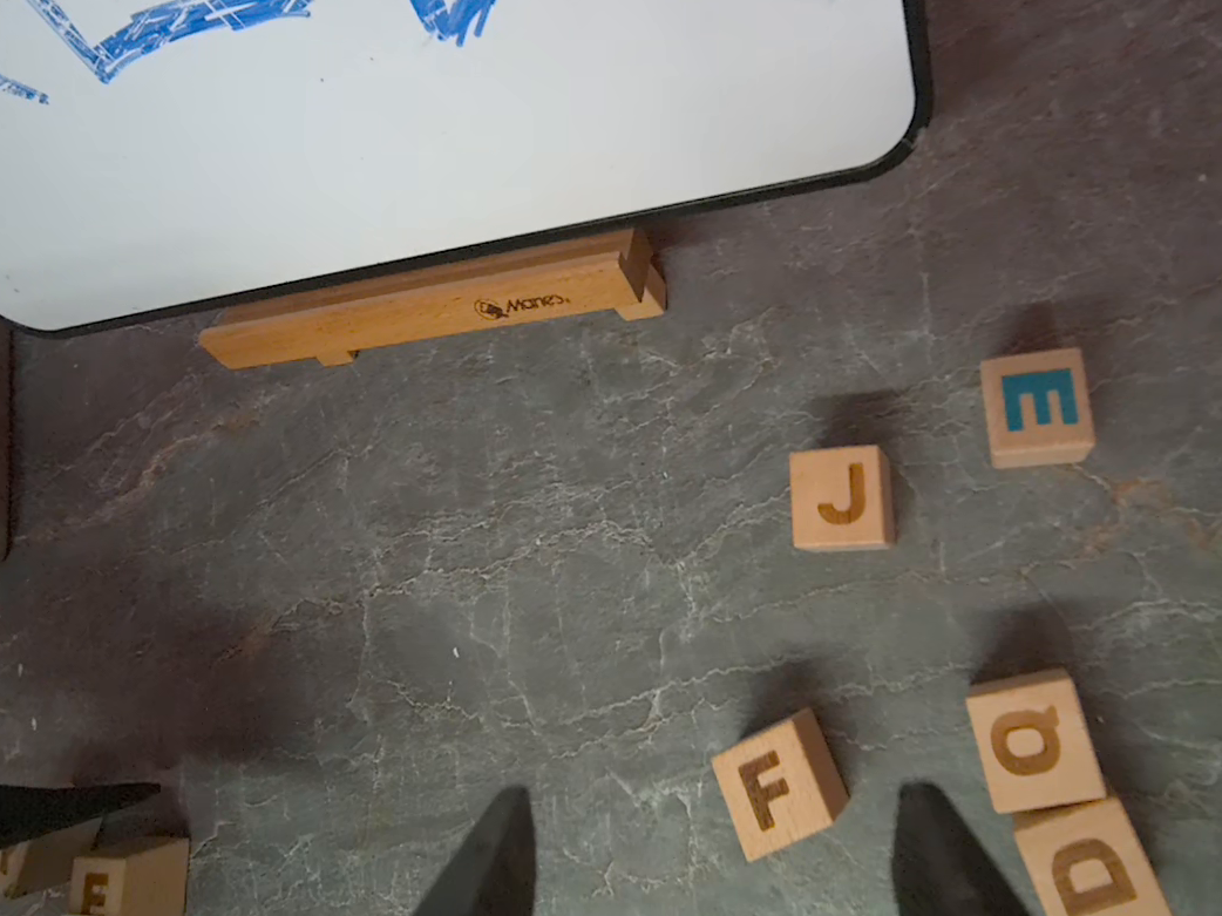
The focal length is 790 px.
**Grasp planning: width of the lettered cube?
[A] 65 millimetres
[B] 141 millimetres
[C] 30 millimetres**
[C]

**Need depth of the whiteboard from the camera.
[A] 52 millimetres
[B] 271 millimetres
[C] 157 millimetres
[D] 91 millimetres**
[B]

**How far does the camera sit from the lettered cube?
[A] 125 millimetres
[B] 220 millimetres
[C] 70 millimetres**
[B]

